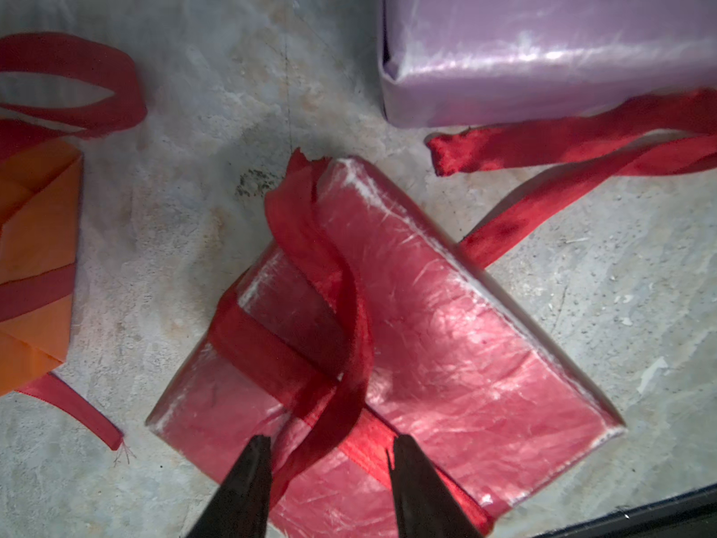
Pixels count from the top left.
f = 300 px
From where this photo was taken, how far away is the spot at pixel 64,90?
162 mm

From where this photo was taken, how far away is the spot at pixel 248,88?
161 mm

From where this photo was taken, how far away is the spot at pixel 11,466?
230 mm

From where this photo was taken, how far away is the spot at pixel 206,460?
123 mm

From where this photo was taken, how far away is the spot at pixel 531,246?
174 mm

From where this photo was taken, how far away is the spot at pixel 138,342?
198 mm

